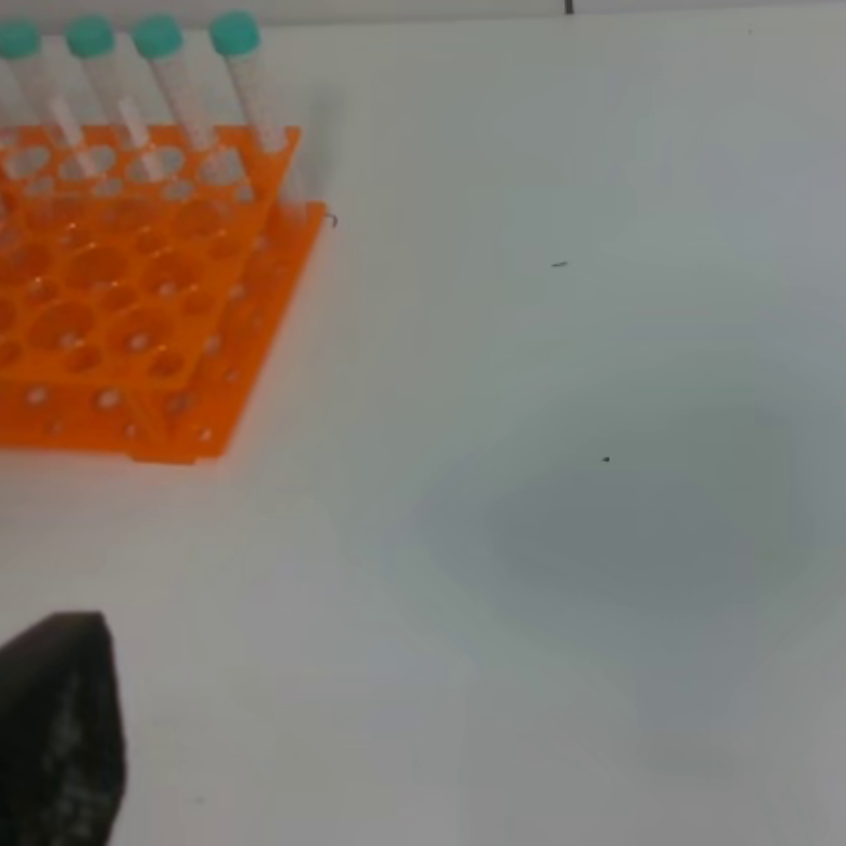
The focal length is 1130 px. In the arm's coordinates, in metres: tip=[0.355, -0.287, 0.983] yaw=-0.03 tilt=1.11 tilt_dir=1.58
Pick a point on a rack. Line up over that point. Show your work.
Rack: pixel (87, 321)
Where the gripper would land: below the picture
Offset right in the picture ≈ -0.200 m
Offset up in the picture ≈ 0.291 m
Picture right, in the arm's axes = (cos(yaw), sin(yaw)) = (cos(-0.03), sin(-0.03)) = (1.000, -0.030)
Picture up, in the arm's axes = (-sin(yaw), cos(yaw)) = (0.030, 1.000)
Move = offset right × picture right + offset up × picture up = -0.200 × (1.000, -0.030) + 0.291 × (0.030, 1.000) = (-0.191, 0.297) m
Goal = tip + move = (0.355, -0.287) + (-0.191, 0.297) = (0.164, 0.010) m
Distance to move = √((-0.191)² + 0.297²) = 0.353 m
Lined up before the move (within 0.02 m)? 0.353 ≥ 0.02, so no
